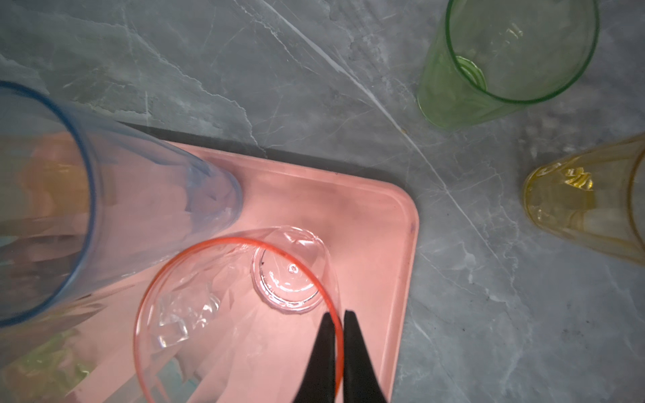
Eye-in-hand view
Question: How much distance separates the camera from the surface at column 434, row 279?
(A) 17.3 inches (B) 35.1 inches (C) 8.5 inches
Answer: C

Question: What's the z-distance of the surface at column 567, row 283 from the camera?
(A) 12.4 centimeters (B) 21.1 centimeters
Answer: B

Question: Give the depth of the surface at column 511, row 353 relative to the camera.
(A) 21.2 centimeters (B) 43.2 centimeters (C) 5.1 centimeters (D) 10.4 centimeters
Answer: A

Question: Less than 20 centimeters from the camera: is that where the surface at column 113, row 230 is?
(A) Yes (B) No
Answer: A

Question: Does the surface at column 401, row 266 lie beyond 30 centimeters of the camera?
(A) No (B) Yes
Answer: A

